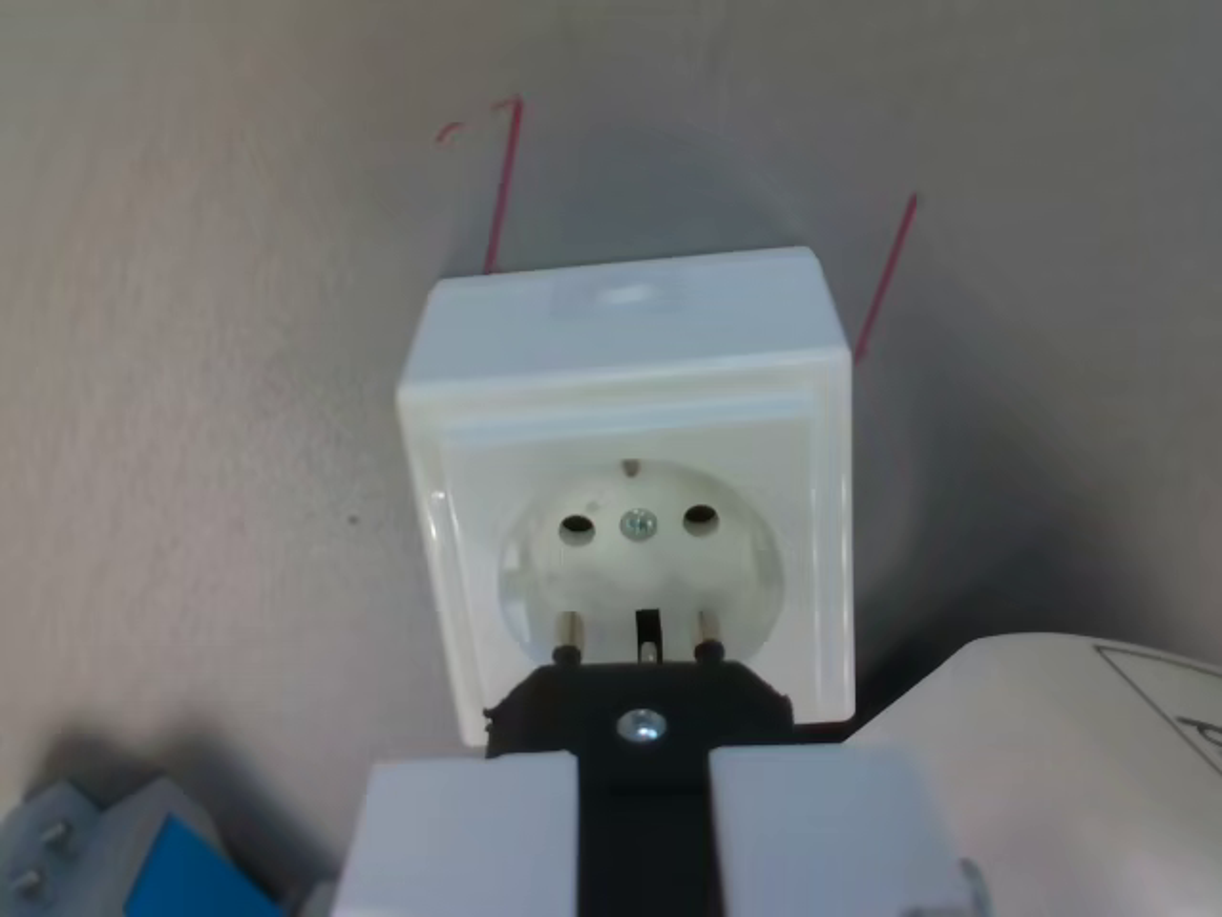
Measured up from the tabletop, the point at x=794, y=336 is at 0.042 m.
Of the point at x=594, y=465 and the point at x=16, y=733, the point at x=16, y=733 is lower.
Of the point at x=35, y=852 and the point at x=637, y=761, the point at x=35, y=852 is lower.
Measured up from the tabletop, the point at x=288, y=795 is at 0.000 m.
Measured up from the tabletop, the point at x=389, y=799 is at 0.108 m.
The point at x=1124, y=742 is 0.021 m above the tabletop.
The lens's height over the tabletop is 0.190 m.
